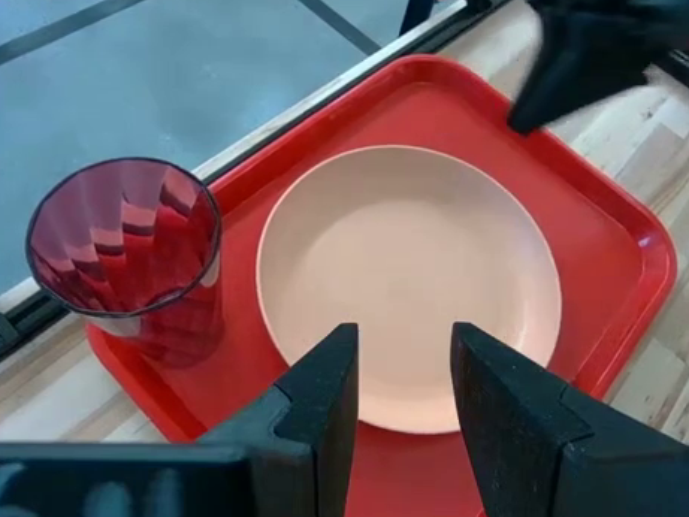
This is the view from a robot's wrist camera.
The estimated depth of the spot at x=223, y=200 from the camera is 42.2 centimetres.
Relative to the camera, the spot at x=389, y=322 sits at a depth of 40.0 centimetres.
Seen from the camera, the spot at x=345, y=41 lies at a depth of 176.8 centimetres.
